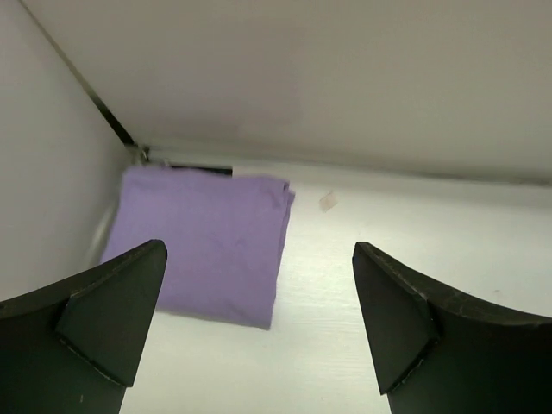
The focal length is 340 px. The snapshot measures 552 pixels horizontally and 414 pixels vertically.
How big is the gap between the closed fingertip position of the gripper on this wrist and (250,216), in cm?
35.7

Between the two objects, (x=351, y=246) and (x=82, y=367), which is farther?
(x=351, y=246)

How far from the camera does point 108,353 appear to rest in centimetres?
10.0

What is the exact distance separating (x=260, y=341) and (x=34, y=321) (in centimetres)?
42.4

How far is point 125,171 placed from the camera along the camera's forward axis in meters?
0.573

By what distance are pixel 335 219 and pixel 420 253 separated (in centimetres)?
13.3

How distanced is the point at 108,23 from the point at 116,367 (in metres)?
0.356

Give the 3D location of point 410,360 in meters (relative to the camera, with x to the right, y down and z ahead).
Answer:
(0.037, 0.039, 0.088)

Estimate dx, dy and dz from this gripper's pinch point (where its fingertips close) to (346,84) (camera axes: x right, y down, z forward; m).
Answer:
(0.093, -0.160, 0.235)

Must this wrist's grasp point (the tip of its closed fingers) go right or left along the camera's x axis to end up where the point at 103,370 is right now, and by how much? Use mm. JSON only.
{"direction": "left", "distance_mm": 43}

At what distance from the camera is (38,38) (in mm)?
358

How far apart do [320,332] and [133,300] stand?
391 mm

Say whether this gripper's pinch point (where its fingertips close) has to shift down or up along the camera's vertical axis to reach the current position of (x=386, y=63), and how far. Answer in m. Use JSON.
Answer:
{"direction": "up", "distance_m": 0.169}

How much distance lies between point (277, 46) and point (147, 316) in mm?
305

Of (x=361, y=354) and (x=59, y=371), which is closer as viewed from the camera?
(x=59, y=371)

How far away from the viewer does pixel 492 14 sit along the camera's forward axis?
28.6 cm

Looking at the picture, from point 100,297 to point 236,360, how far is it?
1.316 ft

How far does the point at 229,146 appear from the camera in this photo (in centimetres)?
54.5

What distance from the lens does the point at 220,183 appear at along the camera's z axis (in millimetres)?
532

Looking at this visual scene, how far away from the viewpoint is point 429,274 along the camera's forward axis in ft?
1.602

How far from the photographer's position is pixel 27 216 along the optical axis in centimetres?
38.3

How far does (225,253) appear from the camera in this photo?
0.488 meters

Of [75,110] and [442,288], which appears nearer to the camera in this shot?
[442,288]

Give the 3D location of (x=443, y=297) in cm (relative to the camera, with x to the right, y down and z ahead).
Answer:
(4.3, 2.2, 8.4)

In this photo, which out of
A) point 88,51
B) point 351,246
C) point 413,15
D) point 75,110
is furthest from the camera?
point 351,246

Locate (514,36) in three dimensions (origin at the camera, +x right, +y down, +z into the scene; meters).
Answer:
(0.222, -0.157, 0.304)

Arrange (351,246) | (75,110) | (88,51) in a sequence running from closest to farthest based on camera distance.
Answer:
(88,51), (75,110), (351,246)
